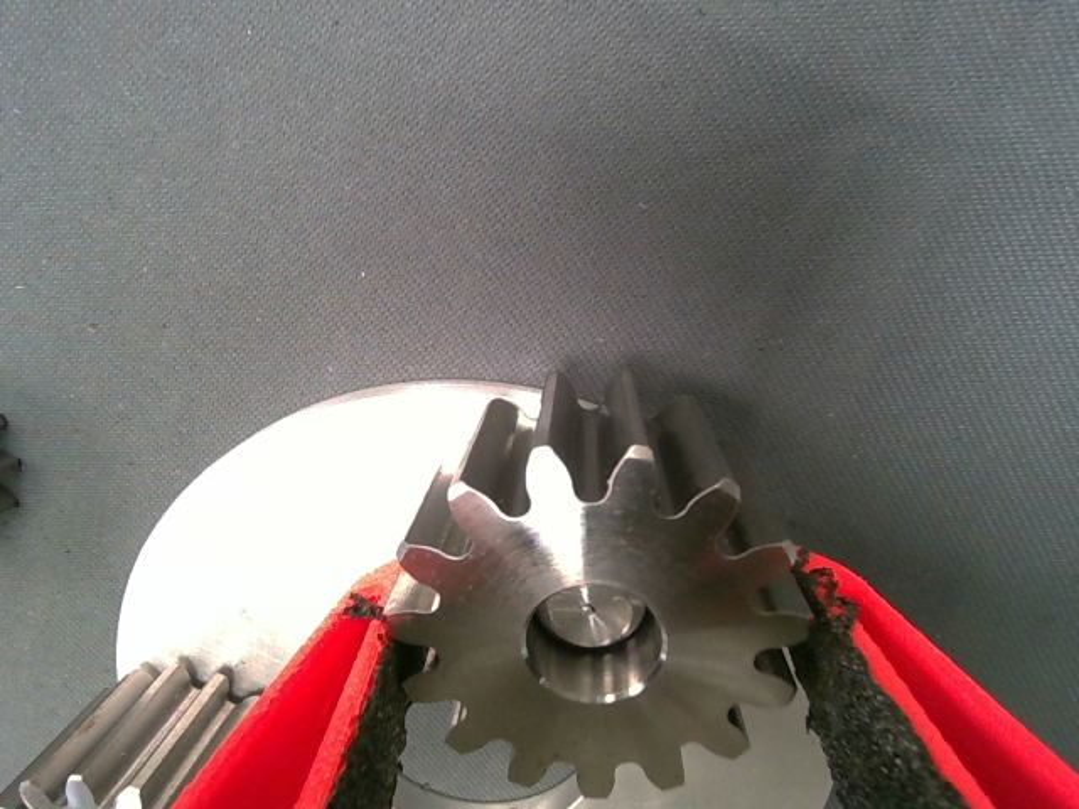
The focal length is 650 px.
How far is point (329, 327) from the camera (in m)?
0.108
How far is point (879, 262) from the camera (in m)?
0.100
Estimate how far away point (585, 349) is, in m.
0.107
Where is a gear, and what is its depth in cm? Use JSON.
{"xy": [594, 614], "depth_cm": 7.8}
